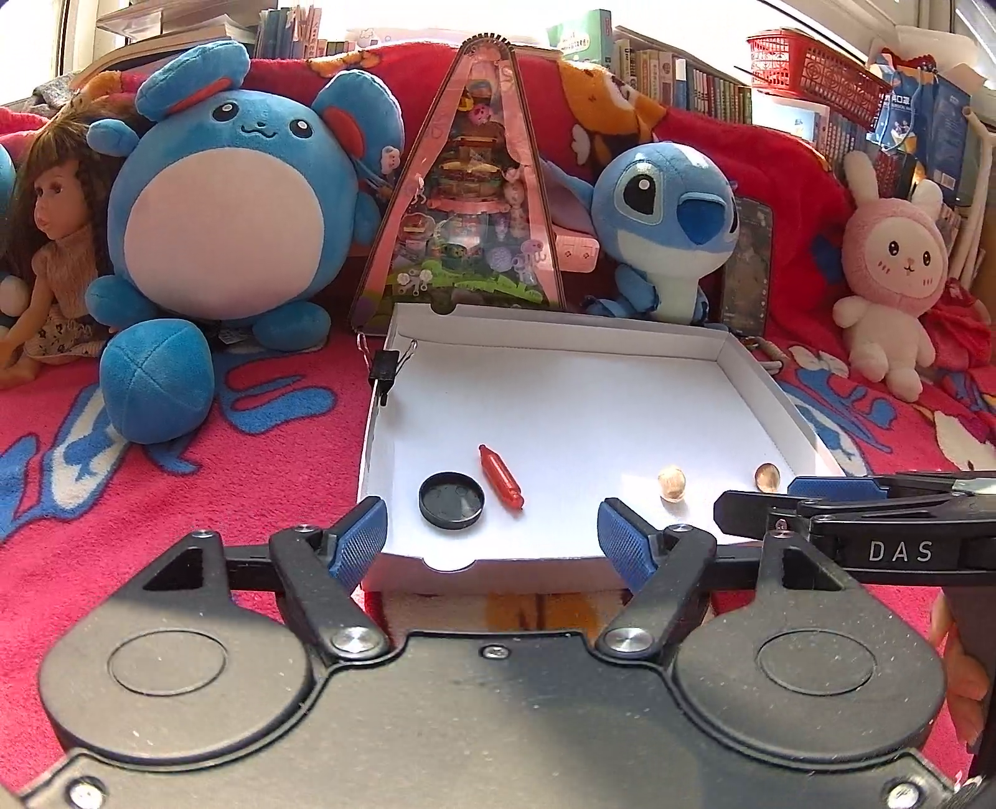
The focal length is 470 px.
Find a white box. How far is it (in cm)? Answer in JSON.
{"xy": [586, 402], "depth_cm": 33.1}
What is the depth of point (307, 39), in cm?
31.3
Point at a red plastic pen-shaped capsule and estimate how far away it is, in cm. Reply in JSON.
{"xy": [496, 473], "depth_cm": 25.2}
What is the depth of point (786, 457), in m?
0.306
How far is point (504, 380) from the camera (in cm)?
33.9
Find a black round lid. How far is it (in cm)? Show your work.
Position in the image: (451, 498)
Opposite edges: (419, 500), (483, 500)
Size in pixels = 483 − 419 = 64 px
Physical size ≈ 3.4 cm
Depth = focal length × physical size / size in pixels = 470 × 3.4 / 64 = 25.0 cm
